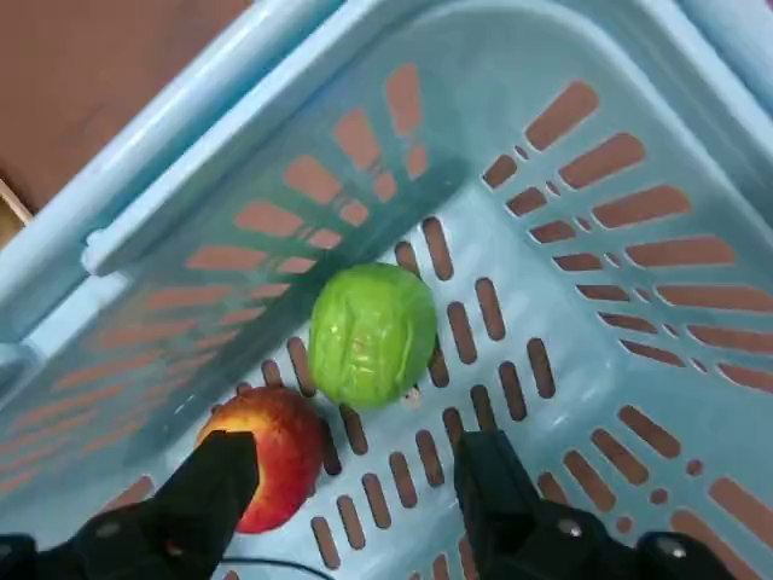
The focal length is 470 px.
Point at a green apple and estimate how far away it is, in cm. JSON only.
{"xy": [371, 336], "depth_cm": 21.1}
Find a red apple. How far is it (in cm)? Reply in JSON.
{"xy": [275, 457], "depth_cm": 23.1}
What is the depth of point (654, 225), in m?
0.149
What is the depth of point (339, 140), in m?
0.139
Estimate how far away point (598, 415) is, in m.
0.265
